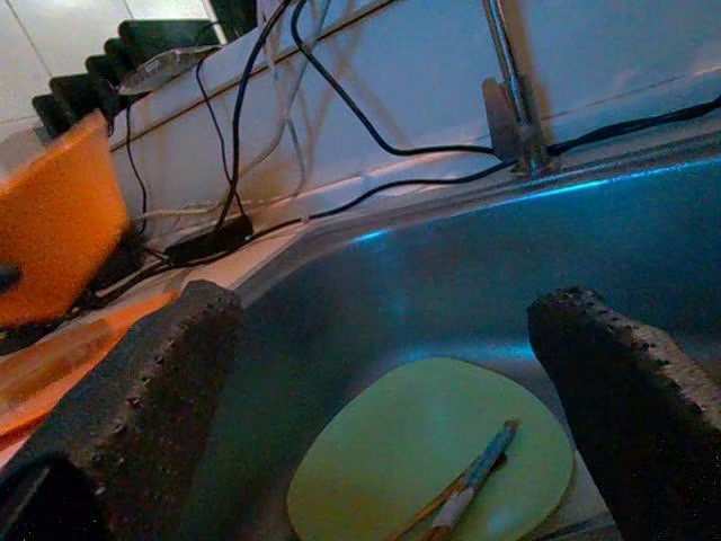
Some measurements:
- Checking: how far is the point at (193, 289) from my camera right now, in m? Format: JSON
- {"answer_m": 0.089}
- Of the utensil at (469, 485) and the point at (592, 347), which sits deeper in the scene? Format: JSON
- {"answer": "utensil at (469, 485)"}
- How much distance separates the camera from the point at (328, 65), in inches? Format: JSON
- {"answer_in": 19.7}
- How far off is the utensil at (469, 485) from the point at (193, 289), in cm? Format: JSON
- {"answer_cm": 29.0}
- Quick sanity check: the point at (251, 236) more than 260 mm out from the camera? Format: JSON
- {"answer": true}
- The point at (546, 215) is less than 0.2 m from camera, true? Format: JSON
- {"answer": false}
